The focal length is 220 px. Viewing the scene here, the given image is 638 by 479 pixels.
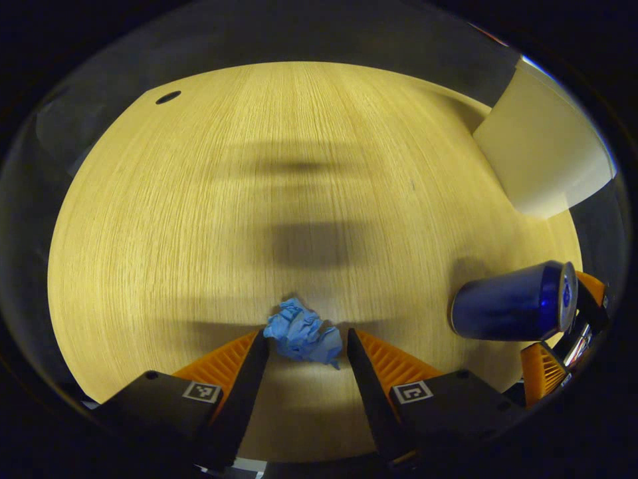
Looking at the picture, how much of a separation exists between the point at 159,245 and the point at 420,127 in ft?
1.340

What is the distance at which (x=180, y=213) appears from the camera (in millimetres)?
186

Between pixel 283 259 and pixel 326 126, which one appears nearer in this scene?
pixel 283 259

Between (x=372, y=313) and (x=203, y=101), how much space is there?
1.421 ft

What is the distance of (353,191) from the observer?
215 mm

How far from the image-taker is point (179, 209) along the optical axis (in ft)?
0.615

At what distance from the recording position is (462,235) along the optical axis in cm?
21.4

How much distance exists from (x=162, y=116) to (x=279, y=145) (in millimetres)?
265

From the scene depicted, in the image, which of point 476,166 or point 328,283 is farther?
point 476,166

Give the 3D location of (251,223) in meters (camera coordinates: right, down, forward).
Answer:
(-0.063, -0.017, 0.192)

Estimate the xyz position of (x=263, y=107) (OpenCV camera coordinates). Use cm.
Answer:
(-7.8, -22.1, 24.9)

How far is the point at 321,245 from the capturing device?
192 millimetres

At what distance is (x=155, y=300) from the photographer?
15.7 cm

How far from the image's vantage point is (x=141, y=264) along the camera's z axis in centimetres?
16.5

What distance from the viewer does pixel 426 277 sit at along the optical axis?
0.634ft

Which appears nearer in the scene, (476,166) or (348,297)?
(348,297)

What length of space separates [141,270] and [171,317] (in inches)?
2.64

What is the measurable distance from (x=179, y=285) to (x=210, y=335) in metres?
0.061

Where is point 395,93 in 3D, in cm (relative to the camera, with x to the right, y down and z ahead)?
(15.9, -33.3, 31.1)

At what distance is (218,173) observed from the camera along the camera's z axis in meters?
0.204

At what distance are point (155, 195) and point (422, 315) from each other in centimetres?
32.6
